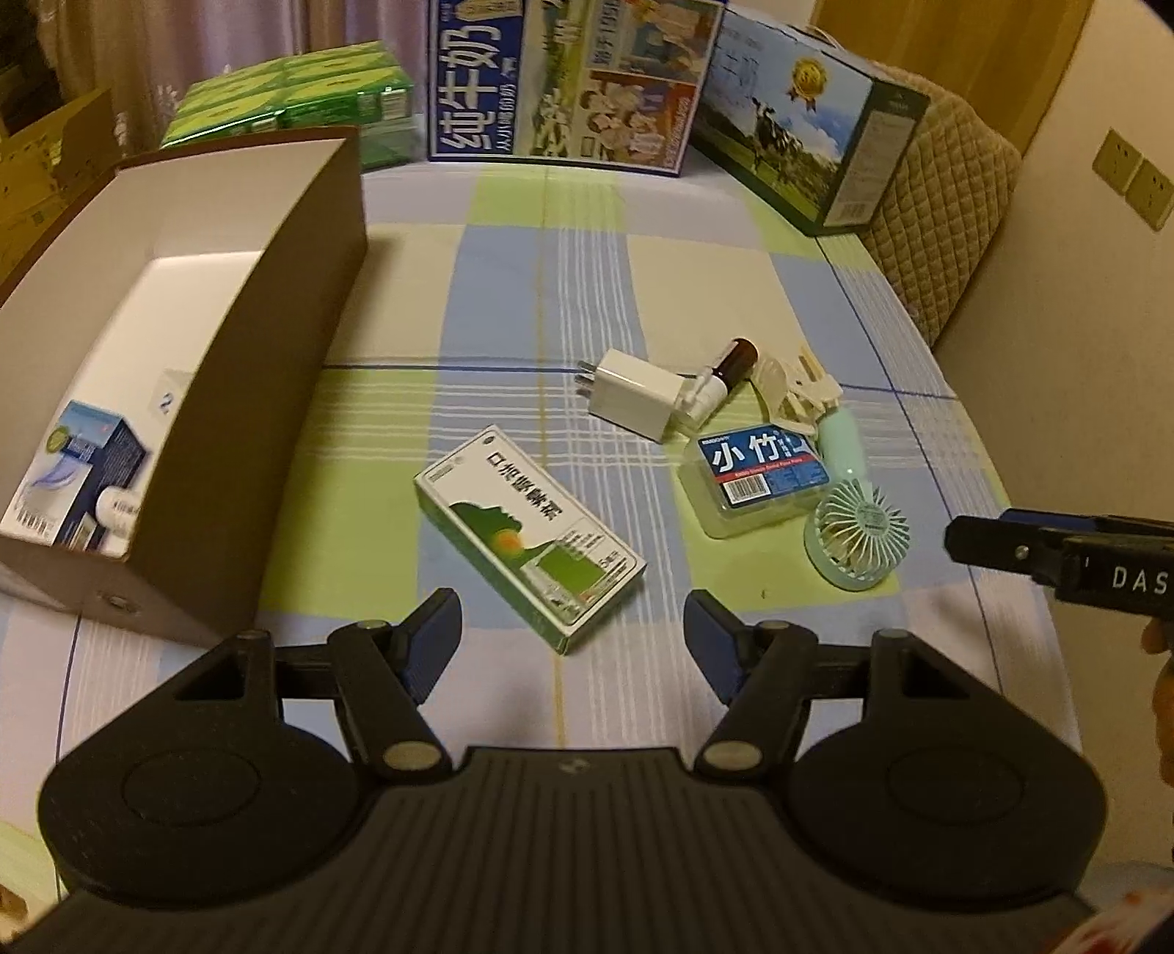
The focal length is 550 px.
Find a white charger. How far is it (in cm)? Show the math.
Pixel: (629, 392)
Edges: (612, 422), (639, 359)
Span in pixels = sqrt((639 - 612)**2 + (422 - 359)**2) = 69 px
True span ~ 4.3 cm
Distance = focal length * true span / span in pixels = 550 * 4.3 / 69 = 34.3 cm
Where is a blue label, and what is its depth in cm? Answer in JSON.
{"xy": [764, 461], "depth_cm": 30.5}
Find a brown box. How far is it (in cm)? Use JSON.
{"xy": [152, 246], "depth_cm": 37.0}
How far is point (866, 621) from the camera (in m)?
0.286
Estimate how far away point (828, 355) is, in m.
0.417
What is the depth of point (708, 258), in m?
0.466
